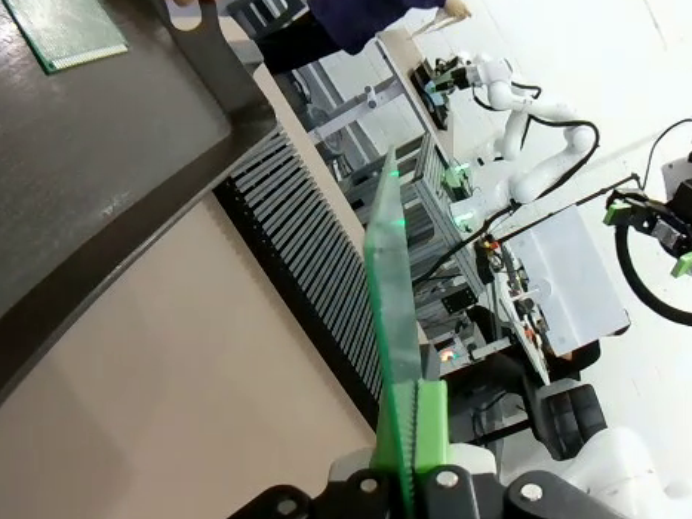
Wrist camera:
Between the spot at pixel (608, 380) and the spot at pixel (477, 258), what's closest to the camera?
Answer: the spot at pixel (477, 258)
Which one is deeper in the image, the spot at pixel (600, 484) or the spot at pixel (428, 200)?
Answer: the spot at pixel (428, 200)
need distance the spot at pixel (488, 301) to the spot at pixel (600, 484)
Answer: 191 cm
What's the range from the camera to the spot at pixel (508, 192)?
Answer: 226 cm
